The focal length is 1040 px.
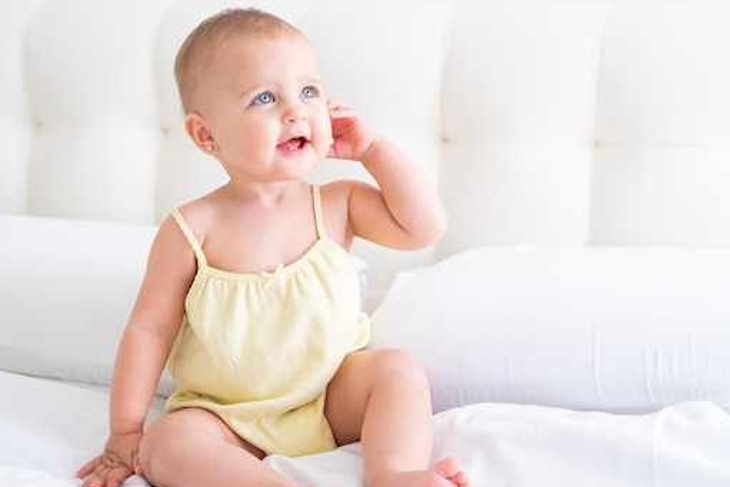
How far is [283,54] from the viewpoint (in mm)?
1212

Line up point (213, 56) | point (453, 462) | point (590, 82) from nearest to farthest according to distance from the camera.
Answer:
point (453, 462), point (213, 56), point (590, 82)

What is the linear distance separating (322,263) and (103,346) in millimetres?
403

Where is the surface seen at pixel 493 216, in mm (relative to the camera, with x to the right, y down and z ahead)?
(206, -44, 1657)

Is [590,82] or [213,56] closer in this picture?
[213,56]

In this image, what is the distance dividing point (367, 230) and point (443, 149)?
426 millimetres

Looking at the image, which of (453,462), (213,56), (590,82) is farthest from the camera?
(590,82)

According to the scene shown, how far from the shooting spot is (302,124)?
120cm

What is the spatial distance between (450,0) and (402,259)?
1.67 feet

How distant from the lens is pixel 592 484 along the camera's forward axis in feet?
3.49

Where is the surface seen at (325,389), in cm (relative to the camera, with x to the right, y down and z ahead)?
(-5, 18, 128)

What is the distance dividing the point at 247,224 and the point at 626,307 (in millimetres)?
483

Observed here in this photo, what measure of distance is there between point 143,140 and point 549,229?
2.42ft

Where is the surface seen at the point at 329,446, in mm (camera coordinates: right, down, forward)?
(-43, 245, 1259)

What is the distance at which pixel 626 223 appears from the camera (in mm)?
1615

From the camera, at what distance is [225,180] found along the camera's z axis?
1.77 meters

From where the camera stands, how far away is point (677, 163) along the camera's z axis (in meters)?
1.59

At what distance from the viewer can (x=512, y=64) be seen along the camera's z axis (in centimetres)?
165

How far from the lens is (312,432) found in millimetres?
1252

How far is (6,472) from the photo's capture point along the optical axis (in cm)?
113

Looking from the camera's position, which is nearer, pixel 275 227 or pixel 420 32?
pixel 275 227

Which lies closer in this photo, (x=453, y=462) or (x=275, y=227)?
(x=453, y=462)

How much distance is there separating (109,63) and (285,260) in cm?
74
